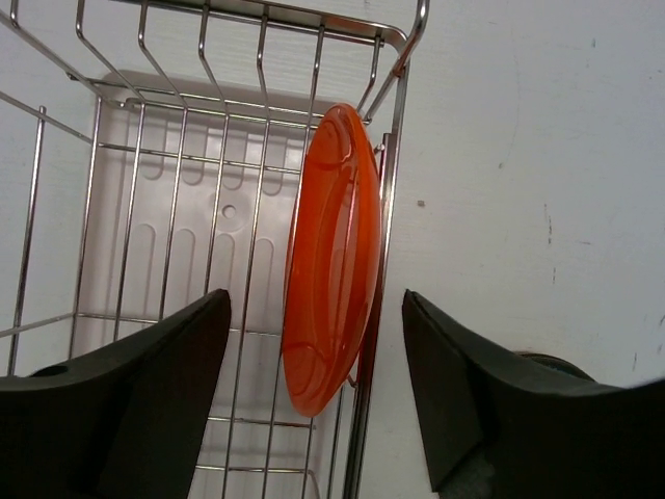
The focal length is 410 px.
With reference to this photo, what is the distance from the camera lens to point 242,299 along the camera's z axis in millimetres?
292

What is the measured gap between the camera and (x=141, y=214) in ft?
0.929

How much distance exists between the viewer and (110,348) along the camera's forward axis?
91mm

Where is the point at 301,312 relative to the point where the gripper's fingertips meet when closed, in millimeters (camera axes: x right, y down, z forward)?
(-11, 15, 79)

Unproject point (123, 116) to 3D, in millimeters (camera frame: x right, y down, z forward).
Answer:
(-146, -96, 280)

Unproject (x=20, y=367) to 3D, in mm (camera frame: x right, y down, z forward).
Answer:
(-224, 80, 288)

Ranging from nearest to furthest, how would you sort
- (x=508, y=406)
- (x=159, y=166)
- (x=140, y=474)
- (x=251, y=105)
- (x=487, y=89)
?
(x=508, y=406)
(x=140, y=474)
(x=251, y=105)
(x=159, y=166)
(x=487, y=89)

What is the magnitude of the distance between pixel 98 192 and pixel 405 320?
0.813 ft

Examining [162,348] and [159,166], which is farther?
[159,166]

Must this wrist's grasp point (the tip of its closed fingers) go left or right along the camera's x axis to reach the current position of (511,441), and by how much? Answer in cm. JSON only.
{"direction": "right", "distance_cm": 3.3}

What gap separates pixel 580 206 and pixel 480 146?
9.9cm

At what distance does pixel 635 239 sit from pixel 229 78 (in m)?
0.352

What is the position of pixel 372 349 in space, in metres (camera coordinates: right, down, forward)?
(0.016, 0.039, 0.168)

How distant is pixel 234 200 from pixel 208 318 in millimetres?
181

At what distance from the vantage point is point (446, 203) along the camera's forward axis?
0.320 meters

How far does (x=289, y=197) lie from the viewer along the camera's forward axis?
0.295 meters

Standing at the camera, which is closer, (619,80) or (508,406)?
(508,406)

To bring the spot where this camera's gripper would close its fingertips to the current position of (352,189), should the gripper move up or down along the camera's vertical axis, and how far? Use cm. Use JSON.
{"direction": "up", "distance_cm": 4.1}

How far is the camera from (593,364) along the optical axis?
33.5 cm

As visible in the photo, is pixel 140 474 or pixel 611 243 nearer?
pixel 140 474

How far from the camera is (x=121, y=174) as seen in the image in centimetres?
28.1

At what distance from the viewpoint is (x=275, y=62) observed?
0.994ft

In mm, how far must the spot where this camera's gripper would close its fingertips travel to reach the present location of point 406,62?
101

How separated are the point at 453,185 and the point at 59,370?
29.5 centimetres

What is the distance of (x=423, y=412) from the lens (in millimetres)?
117

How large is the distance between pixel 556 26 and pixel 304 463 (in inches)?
15.71

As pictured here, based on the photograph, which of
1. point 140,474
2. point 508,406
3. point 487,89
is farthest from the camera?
point 487,89
